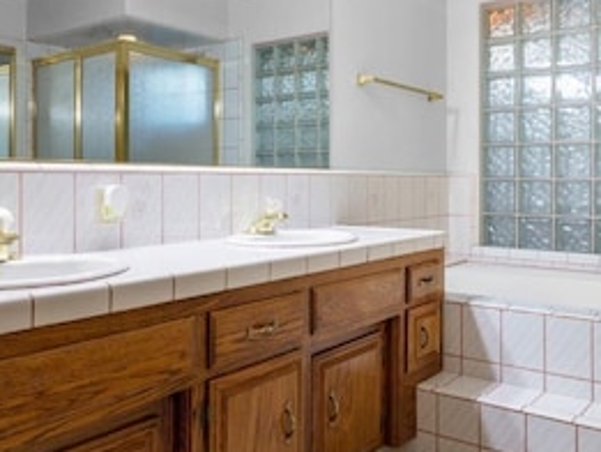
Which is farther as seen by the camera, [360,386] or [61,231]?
[360,386]

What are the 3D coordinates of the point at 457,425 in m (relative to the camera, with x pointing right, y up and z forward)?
(0.52, -0.66, 2.16)

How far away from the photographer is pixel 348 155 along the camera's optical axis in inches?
106

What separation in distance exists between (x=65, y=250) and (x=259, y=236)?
0.62 meters

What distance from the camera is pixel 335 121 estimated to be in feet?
8.50

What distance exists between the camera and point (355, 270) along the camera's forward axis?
182cm

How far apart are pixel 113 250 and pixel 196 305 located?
509 millimetres

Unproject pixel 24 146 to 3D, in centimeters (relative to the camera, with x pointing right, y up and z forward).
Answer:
(-68, 20, 158)

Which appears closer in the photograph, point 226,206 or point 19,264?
point 19,264

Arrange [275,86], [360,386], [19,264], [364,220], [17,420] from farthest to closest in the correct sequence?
1. [364,220]
2. [275,86]
3. [360,386]
4. [19,264]
5. [17,420]

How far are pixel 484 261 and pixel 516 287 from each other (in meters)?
0.40

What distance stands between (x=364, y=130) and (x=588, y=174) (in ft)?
3.86

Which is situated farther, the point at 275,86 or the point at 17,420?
the point at 275,86

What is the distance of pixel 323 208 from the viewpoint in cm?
252

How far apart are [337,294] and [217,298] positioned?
1.50 feet

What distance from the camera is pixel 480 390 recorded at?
219 centimetres

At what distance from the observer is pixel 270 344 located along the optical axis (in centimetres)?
153

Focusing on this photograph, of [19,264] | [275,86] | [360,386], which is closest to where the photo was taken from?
[19,264]

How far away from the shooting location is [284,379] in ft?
5.15

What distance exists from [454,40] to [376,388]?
2113 mm

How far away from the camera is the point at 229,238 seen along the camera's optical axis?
6.65 ft

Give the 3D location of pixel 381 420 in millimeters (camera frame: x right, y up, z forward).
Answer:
(262, -621, 2095)

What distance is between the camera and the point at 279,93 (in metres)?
2.34
